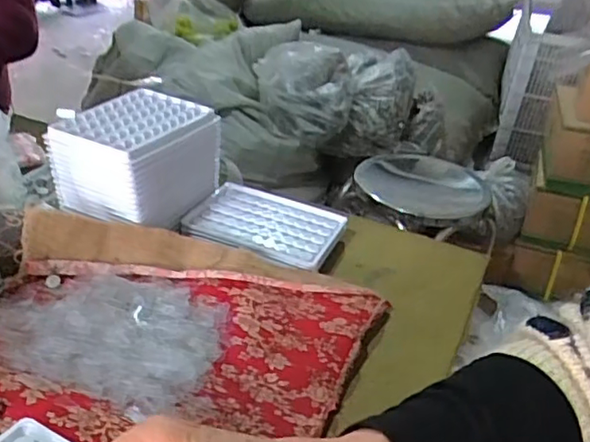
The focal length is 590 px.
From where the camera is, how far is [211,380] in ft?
1.284

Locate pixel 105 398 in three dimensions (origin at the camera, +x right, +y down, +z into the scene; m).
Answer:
(-0.121, 0.113, 0.364)

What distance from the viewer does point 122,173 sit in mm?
474

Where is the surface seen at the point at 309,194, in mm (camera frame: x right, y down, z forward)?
(44, -78, 1898)

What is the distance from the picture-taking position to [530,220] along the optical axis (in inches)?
67.23

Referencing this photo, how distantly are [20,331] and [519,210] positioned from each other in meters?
1.603

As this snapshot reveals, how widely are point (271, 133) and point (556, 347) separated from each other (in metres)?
1.356

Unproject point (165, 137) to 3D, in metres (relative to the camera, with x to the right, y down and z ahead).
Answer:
(-0.108, -0.068, 0.501)

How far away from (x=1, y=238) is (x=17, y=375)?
128 millimetres

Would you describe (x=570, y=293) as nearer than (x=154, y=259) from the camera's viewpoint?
No

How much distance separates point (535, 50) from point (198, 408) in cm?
252.6

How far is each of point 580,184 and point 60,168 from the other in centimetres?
145.5

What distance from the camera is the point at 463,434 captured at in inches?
10.11

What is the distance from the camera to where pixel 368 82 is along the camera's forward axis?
5.483ft

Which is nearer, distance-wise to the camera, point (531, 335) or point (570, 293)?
point (531, 335)

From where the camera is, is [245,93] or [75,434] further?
[245,93]

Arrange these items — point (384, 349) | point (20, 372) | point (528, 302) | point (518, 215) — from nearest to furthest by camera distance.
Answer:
point (20, 372), point (384, 349), point (528, 302), point (518, 215)

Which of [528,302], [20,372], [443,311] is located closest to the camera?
[20,372]

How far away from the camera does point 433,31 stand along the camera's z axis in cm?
279.9

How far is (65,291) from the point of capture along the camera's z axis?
447 millimetres

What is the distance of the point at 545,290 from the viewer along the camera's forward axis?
1659 mm

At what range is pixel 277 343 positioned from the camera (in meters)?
0.422

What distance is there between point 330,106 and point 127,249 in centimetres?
116.7
